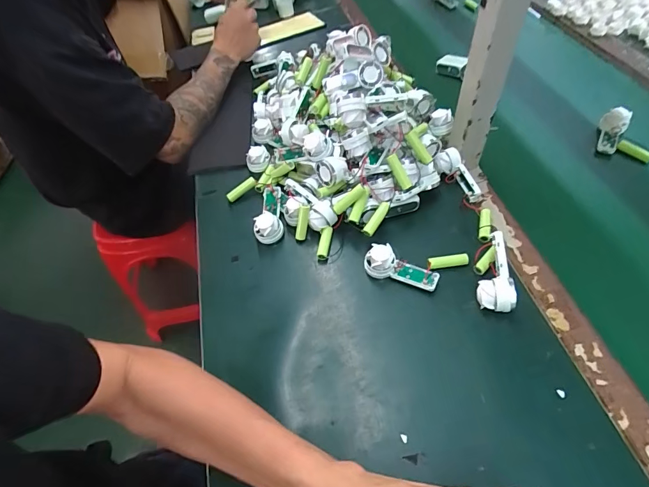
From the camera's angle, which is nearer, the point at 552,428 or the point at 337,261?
the point at 552,428

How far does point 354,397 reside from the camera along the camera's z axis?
1.359ft

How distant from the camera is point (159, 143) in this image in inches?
26.51

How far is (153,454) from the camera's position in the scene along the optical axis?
0.538 meters

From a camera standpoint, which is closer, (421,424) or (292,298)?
(421,424)

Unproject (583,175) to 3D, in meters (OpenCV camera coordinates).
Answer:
(0.413, -0.108, 0.612)

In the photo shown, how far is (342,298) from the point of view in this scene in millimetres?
489

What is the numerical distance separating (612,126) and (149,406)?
768 mm

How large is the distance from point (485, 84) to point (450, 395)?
1.255 ft

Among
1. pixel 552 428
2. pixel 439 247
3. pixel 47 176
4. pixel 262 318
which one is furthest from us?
pixel 47 176

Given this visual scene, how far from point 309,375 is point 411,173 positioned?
0.297 meters

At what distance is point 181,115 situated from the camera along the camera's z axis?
0.673 m

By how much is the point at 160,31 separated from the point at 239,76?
26.50 inches

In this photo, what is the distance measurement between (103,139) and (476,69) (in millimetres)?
587

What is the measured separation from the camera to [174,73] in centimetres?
95.9

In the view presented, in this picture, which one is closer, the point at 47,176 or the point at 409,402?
the point at 409,402

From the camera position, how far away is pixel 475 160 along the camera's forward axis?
599 millimetres

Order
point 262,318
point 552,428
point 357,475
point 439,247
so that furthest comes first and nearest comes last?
point 439,247 → point 262,318 → point 552,428 → point 357,475

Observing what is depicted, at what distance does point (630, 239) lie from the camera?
22.43 inches

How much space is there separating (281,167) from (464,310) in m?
0.337

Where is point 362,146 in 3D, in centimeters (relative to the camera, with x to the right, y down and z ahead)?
(5.3, -13.5, 53.4)

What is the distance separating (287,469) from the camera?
0.298 meters

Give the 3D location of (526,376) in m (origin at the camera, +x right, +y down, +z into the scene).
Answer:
(0.215, 0.141, 0.407)
